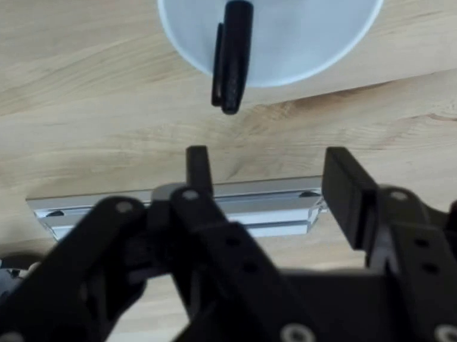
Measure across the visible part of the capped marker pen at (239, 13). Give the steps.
Real size ≈ 1.0 cm
Edges: (224, 12), (253, 15)
Size in the image = √((253 − 224)² + (15 − 12)²) = 29 px
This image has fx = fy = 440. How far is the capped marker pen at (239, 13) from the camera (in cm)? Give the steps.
Distance = focal length × real size ÷ size in the image = 440 × 1.0 ÷ 29 = 15.2 cm
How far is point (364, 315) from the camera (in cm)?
8.4
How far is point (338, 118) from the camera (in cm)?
35.5
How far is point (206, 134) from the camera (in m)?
0.37
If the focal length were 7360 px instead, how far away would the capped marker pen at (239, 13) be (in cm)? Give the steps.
Distance = focal length × real size ÷ size in the image = 7360 × 1.0 ÷ 29 = 253.8 cm
